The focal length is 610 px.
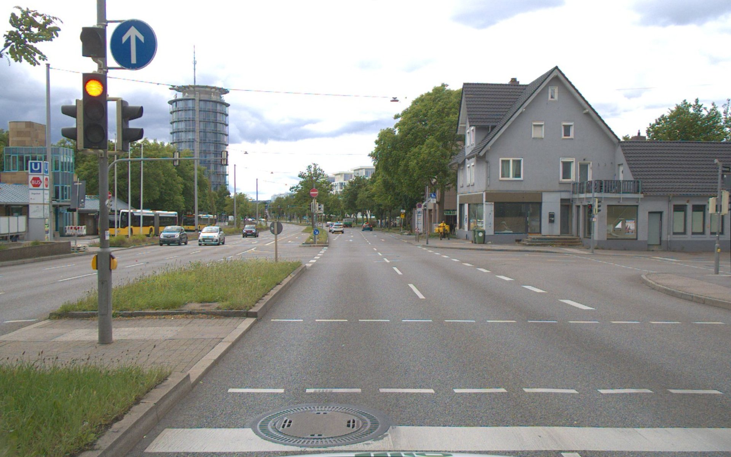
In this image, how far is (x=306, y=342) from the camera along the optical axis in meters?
7.97

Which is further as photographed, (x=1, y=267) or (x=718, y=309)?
(x=1, y=267)

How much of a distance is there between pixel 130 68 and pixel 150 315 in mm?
3840

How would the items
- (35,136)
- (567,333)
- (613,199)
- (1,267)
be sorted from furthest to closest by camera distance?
(35,136) → (613,199) → (1,267) → (567,333)

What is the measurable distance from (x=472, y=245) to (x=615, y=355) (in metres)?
34.2

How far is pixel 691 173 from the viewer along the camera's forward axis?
1632 inches

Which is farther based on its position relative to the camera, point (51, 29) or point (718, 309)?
point (718, 309)

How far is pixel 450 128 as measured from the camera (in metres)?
59.5

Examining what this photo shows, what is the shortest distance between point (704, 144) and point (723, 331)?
129 feet

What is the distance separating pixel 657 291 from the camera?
15128 millimetres

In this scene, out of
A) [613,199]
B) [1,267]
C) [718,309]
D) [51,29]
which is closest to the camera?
[51,29]

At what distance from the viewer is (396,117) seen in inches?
2563

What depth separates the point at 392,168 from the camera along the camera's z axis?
62007 millimetres

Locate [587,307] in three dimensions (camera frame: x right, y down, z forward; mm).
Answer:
(4151, 1509, 11813)

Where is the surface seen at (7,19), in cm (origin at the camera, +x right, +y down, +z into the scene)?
(-201, -108, 338)

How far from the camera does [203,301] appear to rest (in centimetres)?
1054

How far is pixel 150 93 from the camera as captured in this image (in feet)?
25.3

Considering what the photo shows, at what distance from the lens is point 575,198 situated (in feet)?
143

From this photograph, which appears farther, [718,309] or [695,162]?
[695,162]

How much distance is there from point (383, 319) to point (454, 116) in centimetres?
5103

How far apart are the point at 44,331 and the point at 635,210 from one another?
3961 centimetres

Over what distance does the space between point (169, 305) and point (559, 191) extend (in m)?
38.1

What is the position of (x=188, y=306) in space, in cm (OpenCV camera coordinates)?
(-304, 129, 1021)
